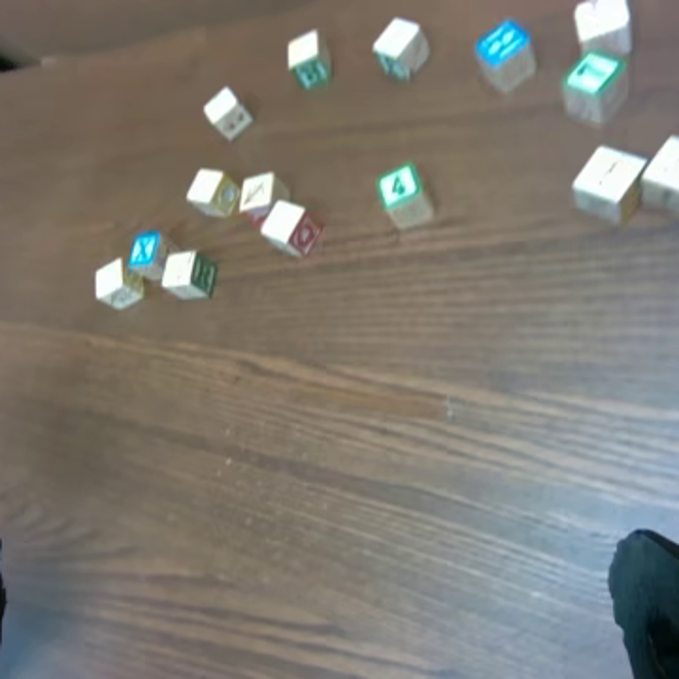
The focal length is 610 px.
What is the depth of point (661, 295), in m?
0.349
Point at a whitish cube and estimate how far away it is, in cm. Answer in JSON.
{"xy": [504, 48], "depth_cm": 43.0}
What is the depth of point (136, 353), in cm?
54.0
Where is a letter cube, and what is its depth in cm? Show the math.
Location: (596, 82)
Edges: (566, 78), (625, 98)
Size in the image = √((625 - 566)² + (98 - 78)²) = 62 px
Actual size ≈ 4.2 cm
Depth = focal length × actual size / size in the image = 610 × 4.2 / 62 = 41.3 cm
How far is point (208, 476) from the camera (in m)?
0.456
